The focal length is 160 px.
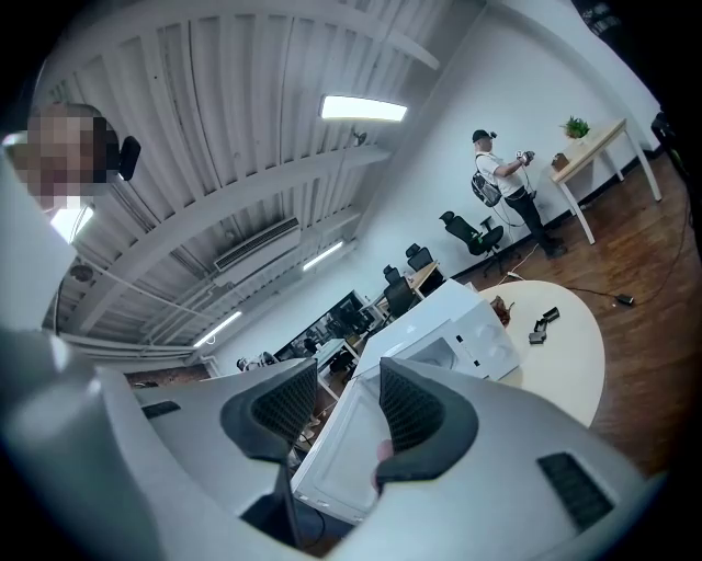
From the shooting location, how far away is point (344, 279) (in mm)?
4468

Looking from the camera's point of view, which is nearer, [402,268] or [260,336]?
[260,336]

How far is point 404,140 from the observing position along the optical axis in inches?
87.02

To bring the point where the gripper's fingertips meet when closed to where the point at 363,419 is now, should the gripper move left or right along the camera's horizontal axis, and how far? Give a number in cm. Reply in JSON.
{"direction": "right", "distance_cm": 5.1}

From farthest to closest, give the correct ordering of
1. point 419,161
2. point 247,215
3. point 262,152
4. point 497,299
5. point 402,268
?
point 402,268
point 419,161
point 247,215
point 262,152
point 497,299

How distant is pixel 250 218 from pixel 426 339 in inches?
101.12

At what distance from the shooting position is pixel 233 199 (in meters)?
1.444

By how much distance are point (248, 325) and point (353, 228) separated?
12.088ft

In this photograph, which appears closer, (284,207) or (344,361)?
(284,207)

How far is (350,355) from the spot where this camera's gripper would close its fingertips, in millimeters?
3116

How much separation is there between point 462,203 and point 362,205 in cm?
224.2

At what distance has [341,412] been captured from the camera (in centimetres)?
35.3

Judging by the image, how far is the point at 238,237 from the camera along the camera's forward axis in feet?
7.230

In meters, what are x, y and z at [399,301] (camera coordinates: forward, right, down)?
(2.179, 0.706, 0.308)

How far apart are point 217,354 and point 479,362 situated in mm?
4744

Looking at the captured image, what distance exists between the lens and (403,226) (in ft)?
11.056

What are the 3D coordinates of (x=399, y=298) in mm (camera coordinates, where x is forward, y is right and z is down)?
(2181, 706, 263)

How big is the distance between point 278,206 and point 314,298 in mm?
2425

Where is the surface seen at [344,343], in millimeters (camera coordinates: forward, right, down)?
(2586, -51, 1050)

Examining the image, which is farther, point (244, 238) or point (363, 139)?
point (244, 238)

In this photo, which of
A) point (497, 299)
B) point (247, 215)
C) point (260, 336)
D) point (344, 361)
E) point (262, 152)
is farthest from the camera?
point (260, 336)

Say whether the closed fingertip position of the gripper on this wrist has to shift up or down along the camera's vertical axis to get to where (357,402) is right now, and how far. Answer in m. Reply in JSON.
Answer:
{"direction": "down", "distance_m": 0.296}

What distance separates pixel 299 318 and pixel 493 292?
12.602 feet

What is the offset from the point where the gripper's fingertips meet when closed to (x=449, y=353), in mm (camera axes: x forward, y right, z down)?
(439, 396, 233)

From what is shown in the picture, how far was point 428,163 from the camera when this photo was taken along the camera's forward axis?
2.219m

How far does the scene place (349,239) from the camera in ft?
14.885

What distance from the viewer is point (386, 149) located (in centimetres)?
251.6
